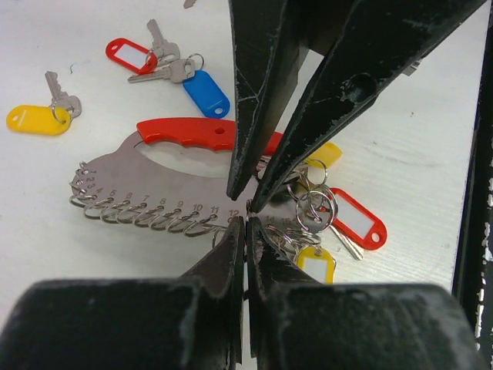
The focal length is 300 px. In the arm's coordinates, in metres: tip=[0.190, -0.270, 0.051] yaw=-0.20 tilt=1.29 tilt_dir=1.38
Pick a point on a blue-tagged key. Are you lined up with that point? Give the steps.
Blue-tagged key: at (209, 98)
Going straight down, the gripper lands at: (249, 242)
Offset right in the image ≈ -0.029 m
Offset up in the image ≈ 0.107 m
Image right, in the arm's axes = (cos(yaw), sin(yaw)) = (cos(-0.20), sin(-0.20)) = (0.980, -0.199)
Image up, in the arm's axes = (-sin(yaw), cos(yaw)) = (0.199, 0.980)
Move = offset right * image right + offset up * image up = -0.029 * (0.980, -0.199) + 0.107 * (0.199, 0.980) = (-0.007, 0.111) m
New position = tip + move = (0.190, -0.270) + (-0.007, 0.111) = (0.183, -0.159) m
Distance to move = sqrt((-0.007)^2 + 0.111^2) = 0.111 m
Lined up (within 0.02 m)? 0.111 >= 0.02, so no
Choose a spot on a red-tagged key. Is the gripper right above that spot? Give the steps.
Red-tagged key: at (124, 52)
Going straight down, the gripper lands at: (249, 242)
Offset right in the image ≈ -0.101 m
Offset up in the image ≈ 0.155 m
Image right, in the arm's axes = (cos(yaw), sin(yaw)) = (cos(-0.20), sin(-0.20)) = (0.980, -0.199)
Image up, in the arm's axes = (-sin(yaw), cos(yaw)) = (0.199, 0.980)
Move = offset right * image right + offset up * image up = -0.101 * (0.980, -0.199) + 0.155 * (0.199, 0.980) = (-0.068, 0.172) m
New position = tip + move = (0.190, -0.270) + (-0.068, 0.172) = (0.122, -0.098) m
Distance to move = sqrt((-0.068)^2 + 0.172^2) = 0.185 m
Lined up (within 0.02 m)? 0.185 >= 0.02, so no
